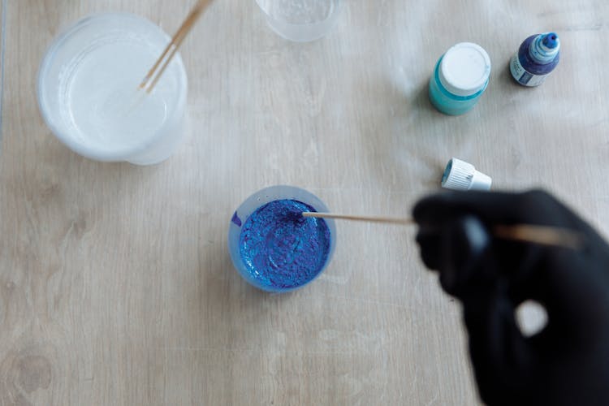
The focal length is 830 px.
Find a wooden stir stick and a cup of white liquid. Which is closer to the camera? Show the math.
Wooden stir stick: at (497, 231), depth: about 43.0 cm
Cup of white liquid: at (112, 90), depth: about 53.5 cm
Comparison: 43.0 < 53.5
Closer to the camera: wooden stir stick
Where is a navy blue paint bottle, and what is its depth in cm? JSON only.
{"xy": [536, 59], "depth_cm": 54.6}
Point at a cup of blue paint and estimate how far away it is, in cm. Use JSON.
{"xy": [280, 239], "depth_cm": 54.4}
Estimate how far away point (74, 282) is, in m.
0.55
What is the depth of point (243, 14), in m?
0.57
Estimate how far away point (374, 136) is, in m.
0.57
